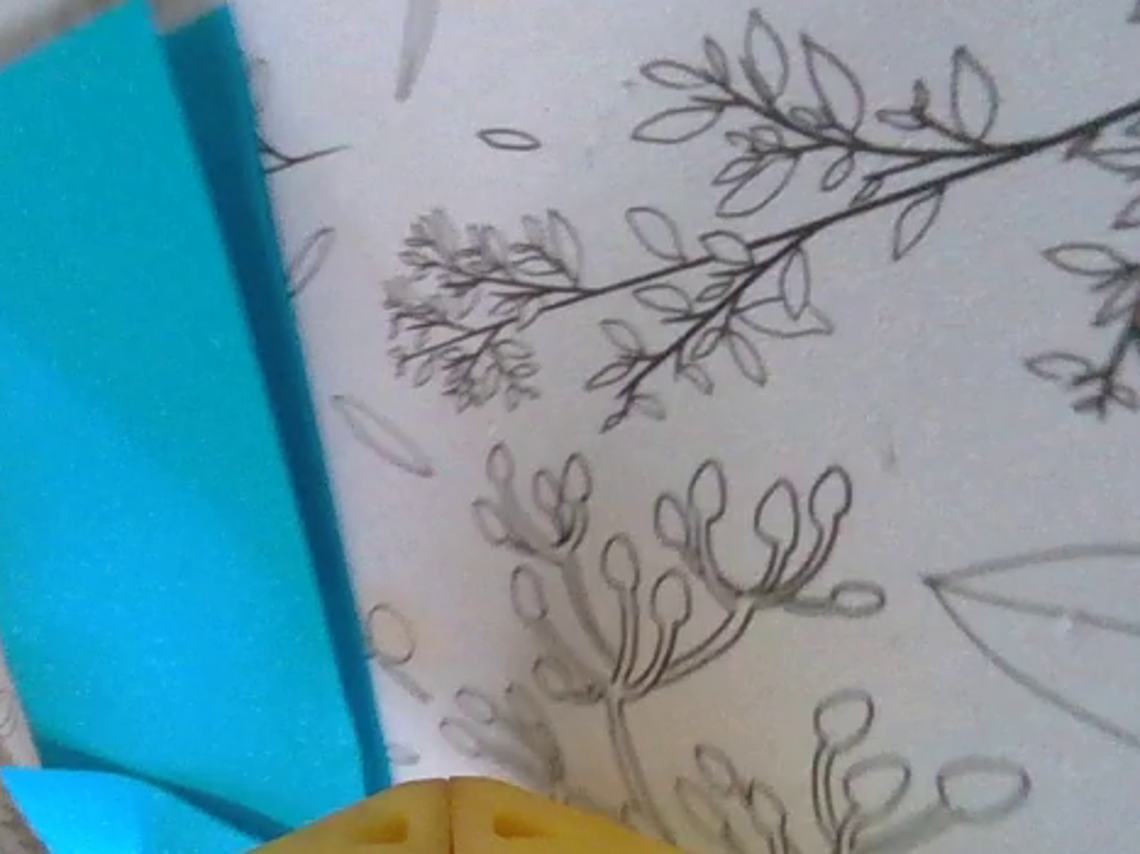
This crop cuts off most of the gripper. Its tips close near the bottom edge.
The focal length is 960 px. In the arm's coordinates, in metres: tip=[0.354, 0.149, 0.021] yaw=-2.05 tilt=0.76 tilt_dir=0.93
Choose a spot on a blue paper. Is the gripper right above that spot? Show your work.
Blue paper: at (37, 218)
Spot straight below the gripper: (504, 785)
Offset right in the image ≈ -0.069 m
Offset up in the image ≈ 0.055 m
Image right, in the arm's axes = (cos(yaw), sin(yaw)) = (cos(-2.05), sin(-2.05)) = (-0.461, -0.887)
Image up, in the arm's axes = (-sin(yaw), cos(yaw)) = (0.887, -0.461)
Move = offset right × image right + offset up × image up = -0.069 × (-0.461, -0.887) + 0.055 × (0.887, -0.461) = (0.081, 0.036) m
Target = tip + move = (0.354, 0.149) + (0.081, 0.036) = (0.435, 0.185) m
Distance to move = √(0.081² + 0.036²) = 0.089 m
Lined up (within 0.02 m)? 0.089 ≥ 0.02, so no
